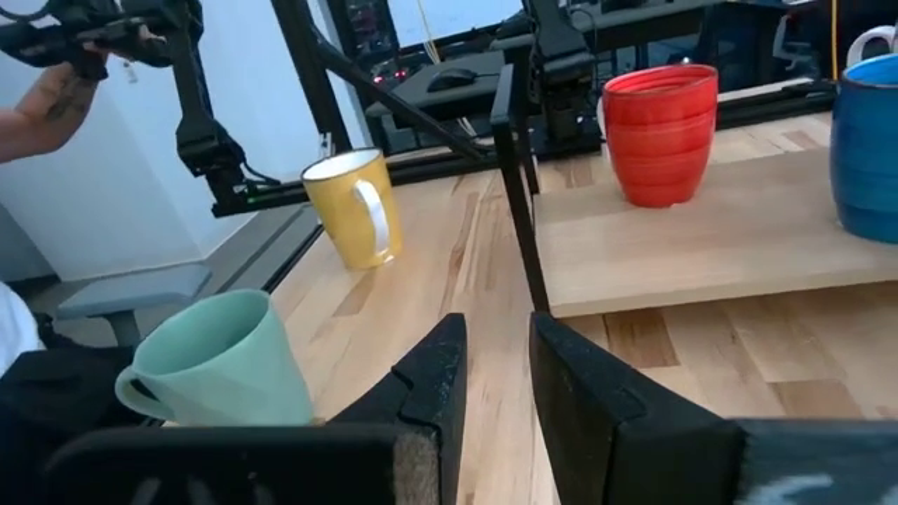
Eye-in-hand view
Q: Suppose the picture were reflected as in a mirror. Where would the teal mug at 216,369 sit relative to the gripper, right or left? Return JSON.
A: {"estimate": "right"}
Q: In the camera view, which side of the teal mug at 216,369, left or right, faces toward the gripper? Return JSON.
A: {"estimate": "right"}
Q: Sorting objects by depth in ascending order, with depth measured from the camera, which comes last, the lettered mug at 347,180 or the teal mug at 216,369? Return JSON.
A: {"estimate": "the lettered mug"}
